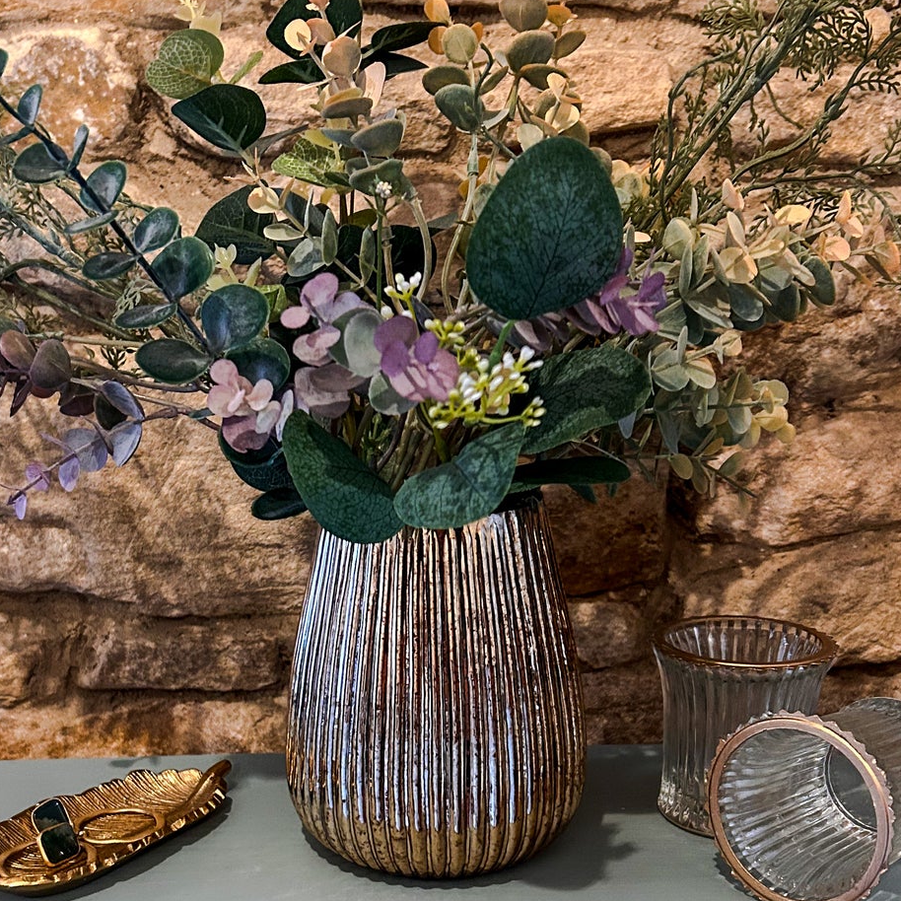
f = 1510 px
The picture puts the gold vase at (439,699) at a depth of 55 centimeters.
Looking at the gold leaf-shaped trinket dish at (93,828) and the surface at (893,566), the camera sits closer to the gold leaf-shaped trinket dish at (93,828).
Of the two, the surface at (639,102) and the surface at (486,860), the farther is the surface at (639,102).
